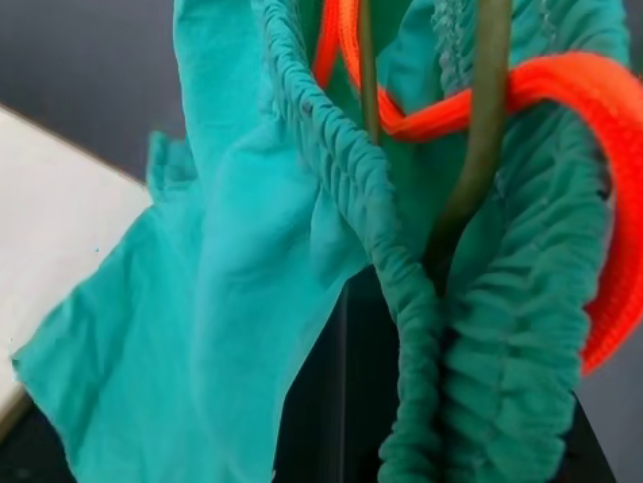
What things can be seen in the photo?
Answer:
Teal-green fabric with a gathered waistband, an orange cord, thin olive-coloured rods or strips, a white surface and dark gripper parts
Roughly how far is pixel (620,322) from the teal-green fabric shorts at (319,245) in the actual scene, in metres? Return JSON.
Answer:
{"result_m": 0.055}
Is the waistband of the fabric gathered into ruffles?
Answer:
Yes, it is gathered
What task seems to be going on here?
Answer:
A piece of clothing with a gathered waistband seems to be being handled or hung up.
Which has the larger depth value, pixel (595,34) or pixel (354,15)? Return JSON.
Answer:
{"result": "pixel (354,15)"}
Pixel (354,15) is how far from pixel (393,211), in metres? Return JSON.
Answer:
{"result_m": 0.053}
